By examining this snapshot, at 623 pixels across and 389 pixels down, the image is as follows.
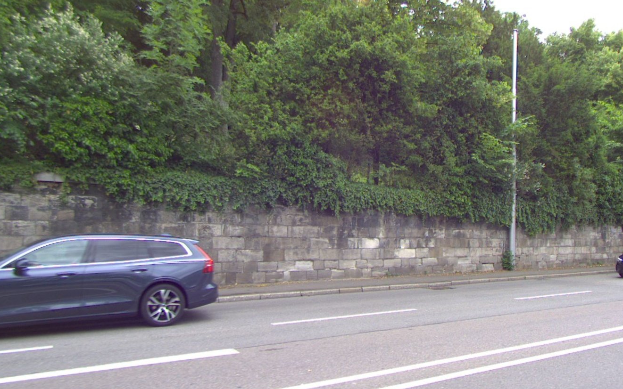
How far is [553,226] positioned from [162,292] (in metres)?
17.1

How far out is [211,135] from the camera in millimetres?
11683

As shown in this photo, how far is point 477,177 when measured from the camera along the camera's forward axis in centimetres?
1661

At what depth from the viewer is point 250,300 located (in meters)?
9.67

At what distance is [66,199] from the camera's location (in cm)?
1025

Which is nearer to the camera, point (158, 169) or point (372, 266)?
point (158, 169)

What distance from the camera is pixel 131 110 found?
10.5 m

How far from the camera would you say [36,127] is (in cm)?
1015

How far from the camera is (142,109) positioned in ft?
35.2

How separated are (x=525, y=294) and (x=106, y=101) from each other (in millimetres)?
10200

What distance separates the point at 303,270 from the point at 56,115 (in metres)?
6.85

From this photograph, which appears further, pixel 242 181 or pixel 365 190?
pixel 365 190

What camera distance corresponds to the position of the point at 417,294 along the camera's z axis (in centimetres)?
1059

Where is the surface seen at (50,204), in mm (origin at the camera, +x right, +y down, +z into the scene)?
(-5516, 216, 10083)

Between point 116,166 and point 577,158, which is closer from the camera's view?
point 116,166

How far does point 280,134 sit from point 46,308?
23.4 feet

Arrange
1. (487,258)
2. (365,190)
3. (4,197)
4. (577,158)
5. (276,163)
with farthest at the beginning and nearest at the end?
1. (577,158)
2. (487,258)
3. (365,190)
4. (276,163)
5. (4,197)

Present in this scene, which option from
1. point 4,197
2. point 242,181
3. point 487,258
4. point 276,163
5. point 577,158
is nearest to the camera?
point 4,197

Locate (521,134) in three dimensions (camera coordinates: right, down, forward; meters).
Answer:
(8.02, -2.20, 17.54)

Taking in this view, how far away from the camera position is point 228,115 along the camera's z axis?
489 inches

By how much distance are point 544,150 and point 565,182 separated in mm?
1843

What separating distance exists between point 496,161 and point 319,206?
738 centimetres

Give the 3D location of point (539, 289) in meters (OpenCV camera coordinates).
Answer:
(5.68, 2.27, 11.19)
